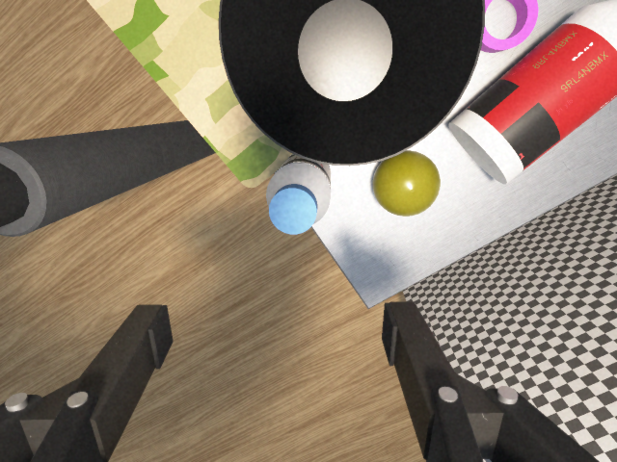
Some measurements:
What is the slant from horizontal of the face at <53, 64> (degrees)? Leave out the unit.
0
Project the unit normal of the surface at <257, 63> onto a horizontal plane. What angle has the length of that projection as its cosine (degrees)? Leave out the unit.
25
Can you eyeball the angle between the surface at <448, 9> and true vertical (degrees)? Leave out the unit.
25
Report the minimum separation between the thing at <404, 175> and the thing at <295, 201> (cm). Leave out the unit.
3.6
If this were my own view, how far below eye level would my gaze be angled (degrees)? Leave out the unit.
71
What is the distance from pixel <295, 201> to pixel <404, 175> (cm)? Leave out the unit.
11.1
